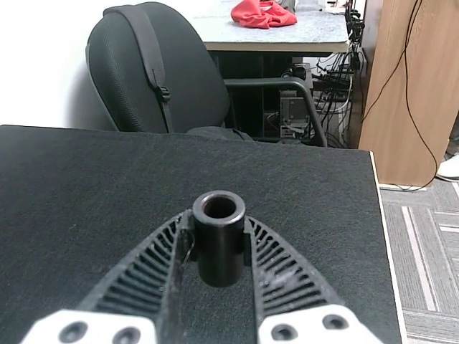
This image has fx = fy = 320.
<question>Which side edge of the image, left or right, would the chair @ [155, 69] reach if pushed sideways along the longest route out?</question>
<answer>right</answer>
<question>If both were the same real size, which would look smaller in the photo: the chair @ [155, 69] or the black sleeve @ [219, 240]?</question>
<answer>the chair</answer>
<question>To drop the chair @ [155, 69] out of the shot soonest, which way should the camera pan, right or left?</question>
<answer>right</answer>
